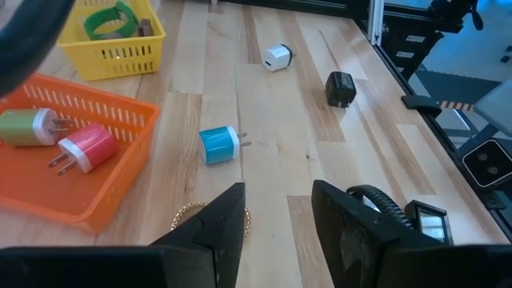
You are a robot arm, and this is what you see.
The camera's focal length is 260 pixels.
Q: If you stood in front of the camera looking at it, would the black adapter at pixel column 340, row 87 be on your right?
[A] yes
[B] no
A: [B] no
Q: After swapping the black adapter with the blue plug at pixel column 221, row 144, is the black adapter on the left or right side of the blue plug at pixel column 221, row 144, as seen by the camera?
[A] left
[B] right
A: [A] left
Q: If you set aside whichever of the white plug at pixel column 278, row 57 and the blue plug at pixel column 221, row 144 is farther from the camera, is the blue plug at pixel column 221, row 144 what remains?
[A] no
[B] yes
A: [B] yes
Q: Suppose a leash fixed at the camera lets a toy go as far as the blue plug at pixel column 221, row 144 at most. Could the toy get to the white plug at pixel column 278, row 57?
[A] no
[B] yes
A: [A] no
